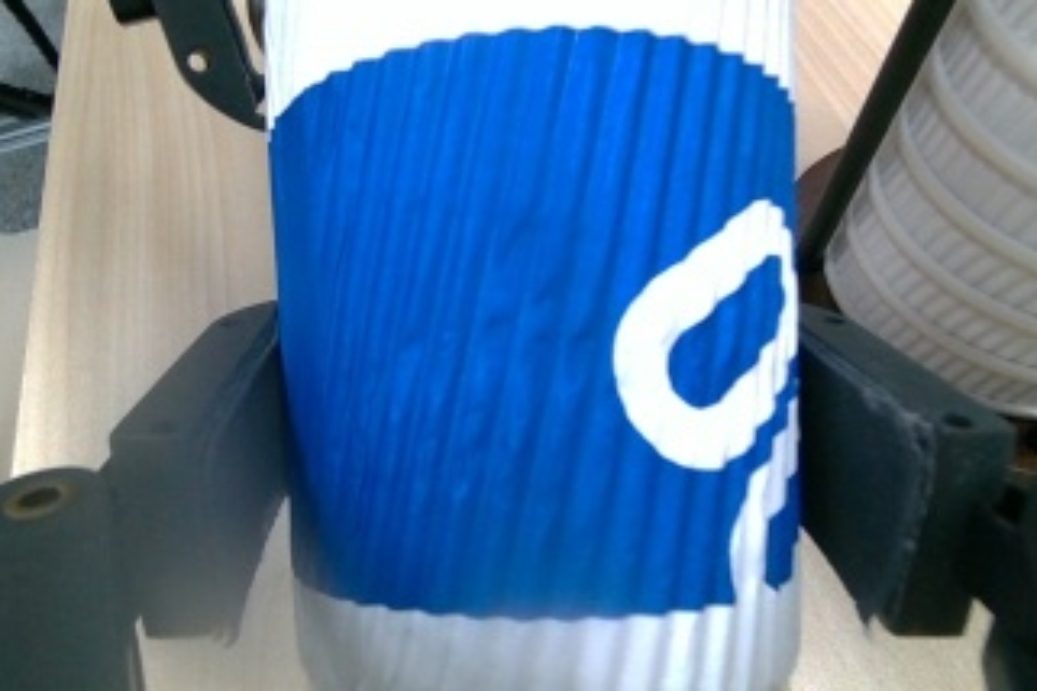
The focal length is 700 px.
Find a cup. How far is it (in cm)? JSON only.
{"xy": [531, 104], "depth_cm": 5.6}
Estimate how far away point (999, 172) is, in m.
0.122
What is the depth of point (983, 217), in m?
0.129
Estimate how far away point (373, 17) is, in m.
0.061
